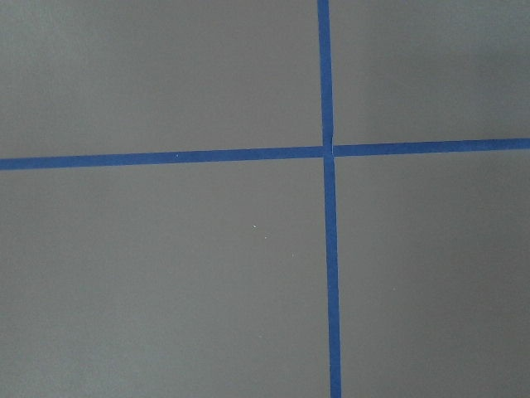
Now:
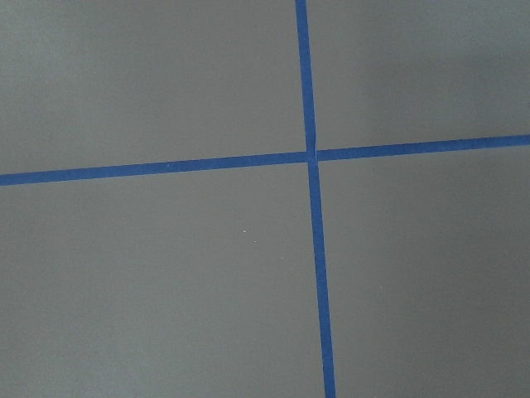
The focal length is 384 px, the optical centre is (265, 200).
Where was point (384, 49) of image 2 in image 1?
[408, 41]
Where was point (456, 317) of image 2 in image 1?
[468, 321]
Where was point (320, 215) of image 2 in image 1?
[334, 213]
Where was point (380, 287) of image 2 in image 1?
[392, 288]
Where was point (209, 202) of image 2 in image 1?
[218, 196]
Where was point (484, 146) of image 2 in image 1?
[506, 147]
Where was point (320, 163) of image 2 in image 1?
[336, 159]
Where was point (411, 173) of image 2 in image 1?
[429, 173]
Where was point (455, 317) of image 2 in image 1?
[466, 322]
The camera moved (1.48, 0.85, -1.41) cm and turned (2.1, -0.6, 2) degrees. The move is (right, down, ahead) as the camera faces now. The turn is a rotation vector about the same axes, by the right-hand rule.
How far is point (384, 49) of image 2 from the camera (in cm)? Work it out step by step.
In image 1: (408, 41)
Lens distortion: small
With the camera's turn undone = (408, 41) rotated by (-2.1, 0.6, -2) degrees = (405, 52)
Disparity in x = 405 - 384 = 21 px
Pixels from centre = 405 - 265 = 140 px
Depth = (focal length × move right - pixels from centre × move ahead) / disparity = (384 × 1.48 - 140 × (-1.41)) / 21 = (568.32 - (-197.4)) / 21 = 765.72 / 21 = 36.5 cm
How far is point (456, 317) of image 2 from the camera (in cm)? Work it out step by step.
In image 1: (468, 321)
Lens distortion: small
With the camera's turn undone = (468, 321) rotated by (-2.1, 0.6, -2) degrees = (480, 330)
Disparity in x = 480 - 456 = 24 px
Pixels from centre = 480 - 265 = 215 px
Depth = (focal length × move right - pixels from centre × move ahead) / disparity = (384 × 1.48 - 215 × (-1.41)) / 24 = (568.32 - (-303.15)) / 24 = 871.47 / 24 = 36.3 cm
